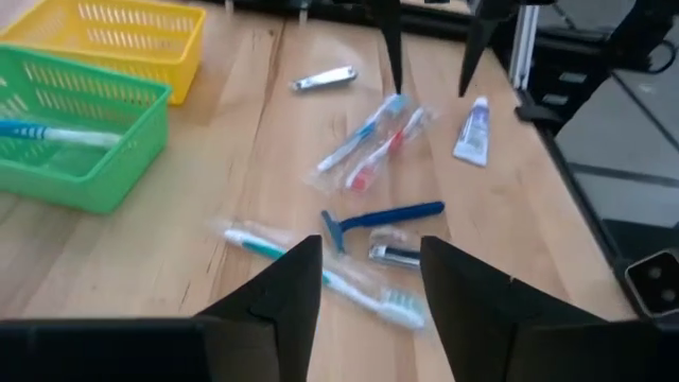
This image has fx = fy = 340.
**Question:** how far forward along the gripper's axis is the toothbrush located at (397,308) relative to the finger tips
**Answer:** Along the gripper's pointing direction, the toothbrush located at (397,308) lies ahead of the fingertips by 10.2 cm.

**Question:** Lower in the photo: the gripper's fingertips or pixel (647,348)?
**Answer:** Pixel (647,348) is lower in the photo.

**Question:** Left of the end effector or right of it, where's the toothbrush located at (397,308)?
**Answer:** Measured against the claw, the toothbrush located at (397,308) lies right.

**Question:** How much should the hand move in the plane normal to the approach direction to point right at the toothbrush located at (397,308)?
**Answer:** In gripper coordinates, pointing the fingers straight at the toothbrush located at (397,308) calls for a shift of 2.8 cm right and 10.2 cm down.

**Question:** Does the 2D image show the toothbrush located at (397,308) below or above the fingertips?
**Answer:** In the 2D image, the toothbrush located at (397,308) is below the fingertips.

